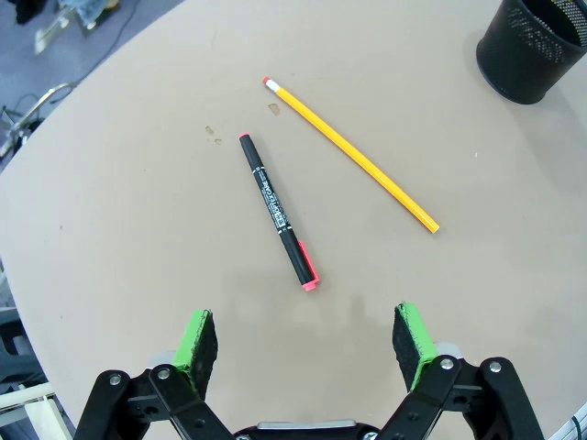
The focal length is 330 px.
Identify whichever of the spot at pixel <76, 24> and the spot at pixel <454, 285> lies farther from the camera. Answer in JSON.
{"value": "spot at pixel <76, 24>"}

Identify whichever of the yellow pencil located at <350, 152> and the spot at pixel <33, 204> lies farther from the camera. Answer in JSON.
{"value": "spot at pixel <33, 204>"}

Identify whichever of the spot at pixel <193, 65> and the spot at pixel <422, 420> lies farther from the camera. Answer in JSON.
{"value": "spot at pixel <193, 65>"}

